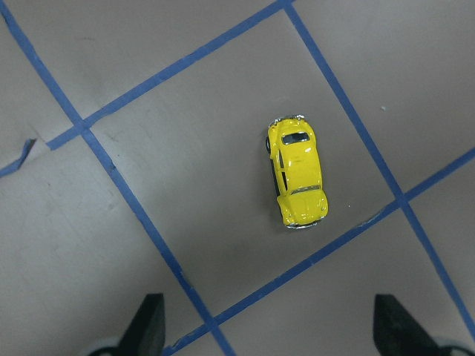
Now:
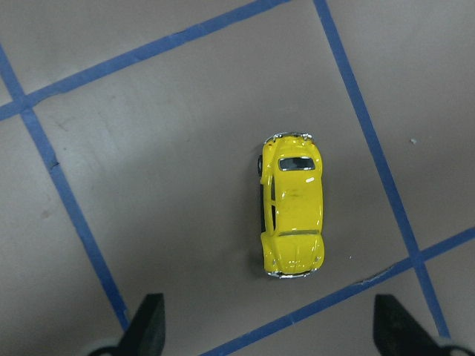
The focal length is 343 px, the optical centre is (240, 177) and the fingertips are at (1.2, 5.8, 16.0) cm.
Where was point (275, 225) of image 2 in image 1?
[286, 186]
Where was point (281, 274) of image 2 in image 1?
[297, 225]
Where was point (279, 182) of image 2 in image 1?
[284, 153]
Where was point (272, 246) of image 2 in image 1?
[286, 204]
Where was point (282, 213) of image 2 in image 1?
[291, 176]
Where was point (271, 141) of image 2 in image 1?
[273, 125]
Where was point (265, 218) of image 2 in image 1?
[278, 184]
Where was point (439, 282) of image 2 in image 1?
[422, 216]
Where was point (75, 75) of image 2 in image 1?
[117, 99]
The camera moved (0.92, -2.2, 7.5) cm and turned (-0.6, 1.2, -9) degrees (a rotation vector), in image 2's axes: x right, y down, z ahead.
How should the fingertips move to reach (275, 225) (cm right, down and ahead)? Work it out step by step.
Match in image 1: (286, 186)
Lens distortion: small
Without the rotation = (286, 186) rotated by (0.6, -1.2, 9) degrees = (277, 189)
Disparity in y = 189 - 225 = -36 px
Pixels from centre = 189 - 177 = 12 px
Depth = (focal length × move down - pixels from centre × move ahead) / disparity = (343 × (-2.2) - 12 × 7.5) / (-36) = (-754.6 - 90) / (-36) = -844.6 / (-36) = 23.5 cm
Right of the camera = (x - centre x) × depth / focal length = (275 - 240) × 23.5 / 343 = 2.4 cm
Down from the camera = (y - centre y) × depth / focal length = (225 - 177) × 23.5 / 343 = 3.3 cm
From the fingertips = (right, down, depth) - fingertips = (2.4, 3.3, 23.5) - (1.2, 5.8, 16.0) = (1.2, -2.5, 7.5) cm
Between the fingers? no
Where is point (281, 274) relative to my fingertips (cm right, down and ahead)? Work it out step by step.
Match in image 1: (297, 225)
Lens distortion: small
Without the rotation = (297, 225) rotated by (0.6, -1.2, 9) degrees = (282, 229)
Disparity in y = 229 - 274 = -45 px
Pixels from centre = 229 - 177 = 52 px
Depth = (focal length × move down - pixels from centre × move ahead) / disparity = (343 × (-2.2) - 52 × 7.5) / (-45) = (-754.6 - 390) / (-45) = -1144.6 / (-45) = 25.4 cm
Right of the camera = (x - centre x) × depth / focal length = (281 - 240) × 25.4 / 343 = 3.0 cm
Down from the camera = (y - centre y) × depth / focal length = (274 - 177) × 25.4 / 343 = 7.2 cm
From the fingertips = (right, down, depth) - fingertips = (3.0, 7.2, 25.4) - (1.2, 5.8, 16.0) = (1.8, 1.4, 9.4) cm
Between the fingers? no
